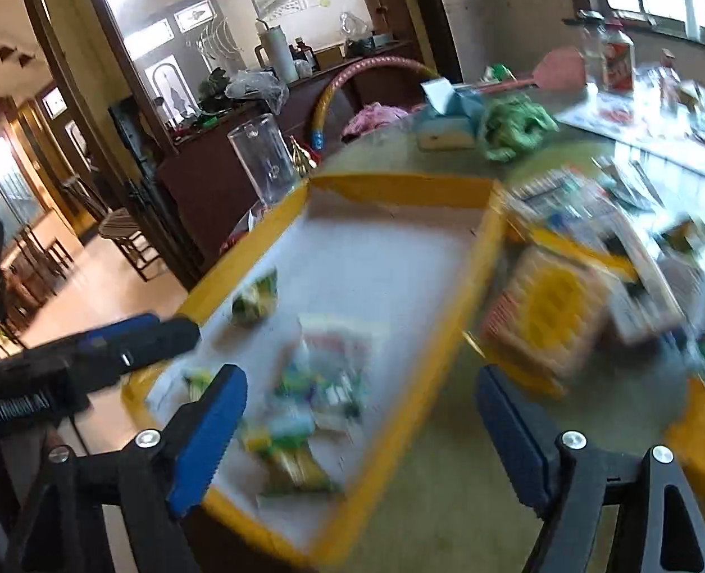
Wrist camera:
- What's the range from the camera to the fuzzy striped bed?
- No fuzzy striped bed in view, so I can't say.
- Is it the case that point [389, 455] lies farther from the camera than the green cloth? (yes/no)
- no
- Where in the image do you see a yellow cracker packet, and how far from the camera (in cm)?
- [554, 313], 18.8 cm
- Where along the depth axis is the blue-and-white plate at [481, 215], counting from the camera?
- This image doesn't seem to have a blue-and-white plate in it.
